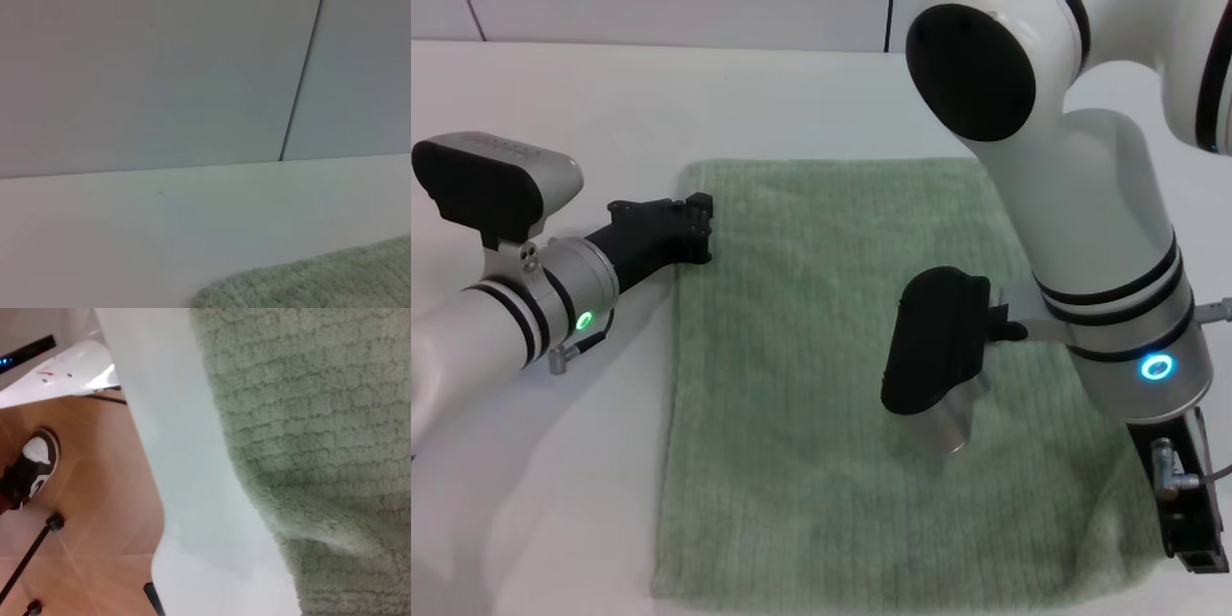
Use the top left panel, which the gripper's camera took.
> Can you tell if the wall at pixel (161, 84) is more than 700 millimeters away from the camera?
Nope
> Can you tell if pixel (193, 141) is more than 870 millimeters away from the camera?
Nope
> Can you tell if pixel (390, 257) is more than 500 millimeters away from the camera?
Nope
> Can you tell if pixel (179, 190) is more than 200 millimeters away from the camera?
Yep
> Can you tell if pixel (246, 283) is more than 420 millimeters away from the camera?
Nope
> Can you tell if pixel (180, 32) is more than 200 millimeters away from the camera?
Yep
